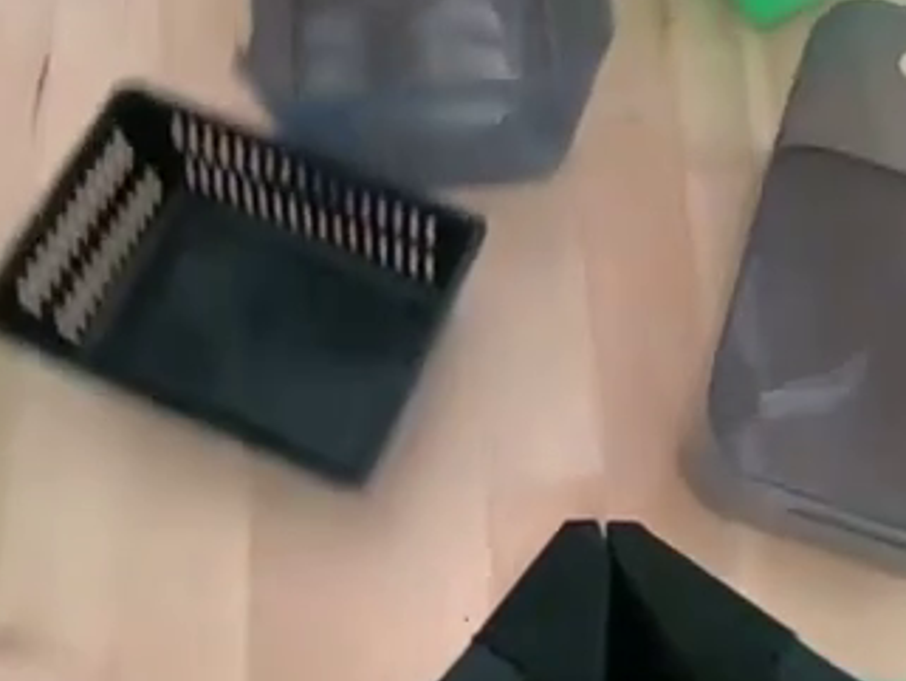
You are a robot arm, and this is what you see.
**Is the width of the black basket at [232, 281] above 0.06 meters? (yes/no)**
yes

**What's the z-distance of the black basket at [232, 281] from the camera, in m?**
~0.384 meters

